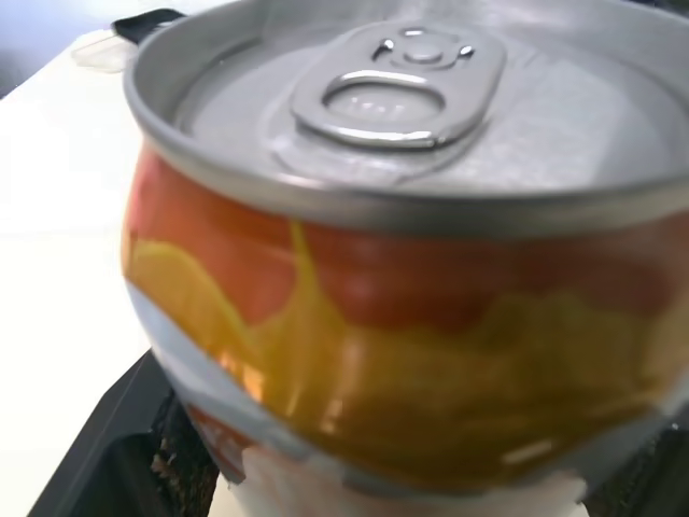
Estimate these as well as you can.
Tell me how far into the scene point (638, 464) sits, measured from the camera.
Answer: 0.063 m or so.
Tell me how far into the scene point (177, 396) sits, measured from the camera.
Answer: 0.067 m or so.
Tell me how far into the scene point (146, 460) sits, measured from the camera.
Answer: 0.061 m or so.
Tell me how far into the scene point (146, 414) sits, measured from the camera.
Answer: 0.062 m or so.
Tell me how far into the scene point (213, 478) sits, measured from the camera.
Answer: 0.072 m or so.
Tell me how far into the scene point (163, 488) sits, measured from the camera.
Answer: 0.063 m or so.
